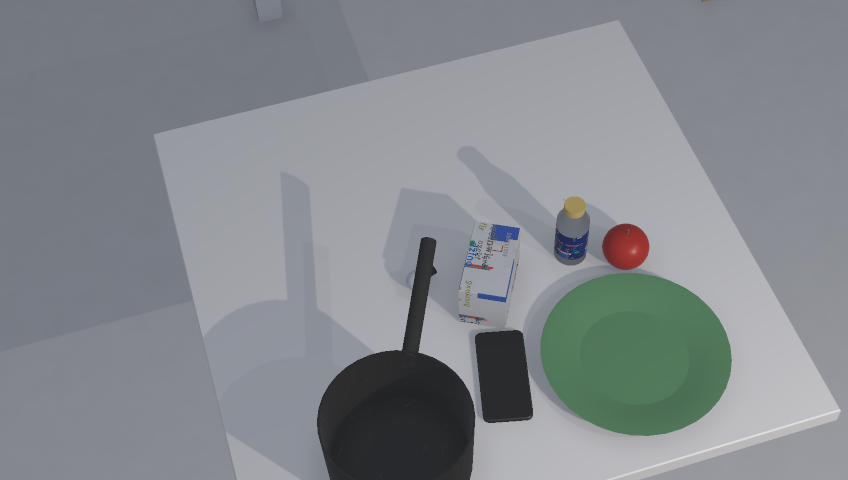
Q: What depth does the camera see the phone at (503, 376) at?
A: 1.78 metres
Q: Let me know the depth of the bottle at (572, 232).
A: 1.83 metres
Q: What's the distance to the pot at (399, 408) from the camera position?
A: 1.76 metres
Q: quick q: the plate at (636, 354) under 1 metre from the cam?
A: nope
